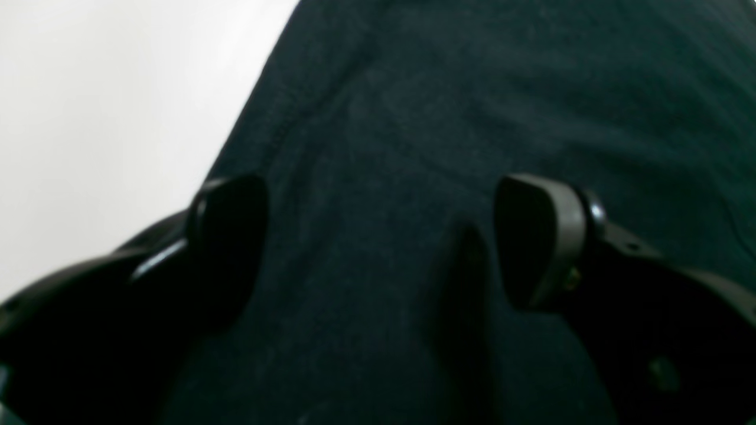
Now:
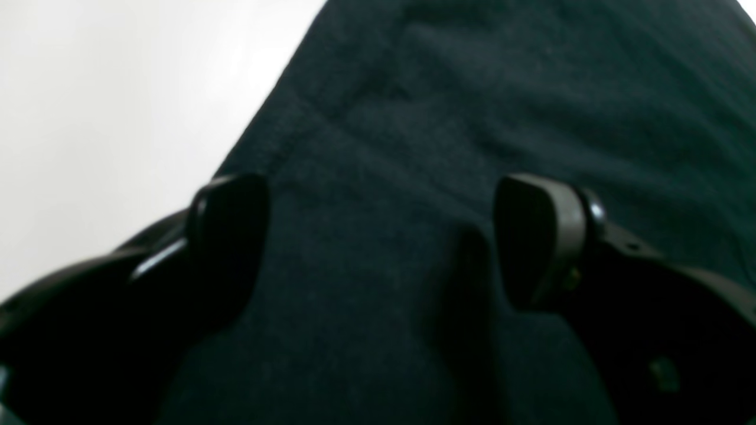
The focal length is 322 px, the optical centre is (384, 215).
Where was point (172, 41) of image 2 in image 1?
[165, 32]
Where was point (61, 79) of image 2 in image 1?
[66, 70]
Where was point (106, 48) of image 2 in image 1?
[105, 39]
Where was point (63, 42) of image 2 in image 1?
[66, 35]
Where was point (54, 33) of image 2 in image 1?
[57, 27]
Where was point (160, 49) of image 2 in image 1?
[154, 40]
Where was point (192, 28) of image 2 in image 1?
[183, 19]
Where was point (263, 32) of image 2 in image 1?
[248, 22]
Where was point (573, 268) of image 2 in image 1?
on the gripper
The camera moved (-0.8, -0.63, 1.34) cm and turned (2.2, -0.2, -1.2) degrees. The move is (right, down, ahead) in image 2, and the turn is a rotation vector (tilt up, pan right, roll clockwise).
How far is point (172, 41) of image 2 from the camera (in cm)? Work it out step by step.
Match in image 1: (165, 32)
Lens distortion: small
Corrected for the turn = (165, 32) rotated by (-2.2, 0.2, 1.2) degrees = (175, 44)
Parallax in x = 175 - 172 = 3 px, too small to triangulate
Estimated depth ≈ 11.7 cm
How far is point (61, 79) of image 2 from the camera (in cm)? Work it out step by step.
Match in image 1: (66, 70)
Lens distortion: too large to triangulate
Estimated depth ≈ 10.7 cm
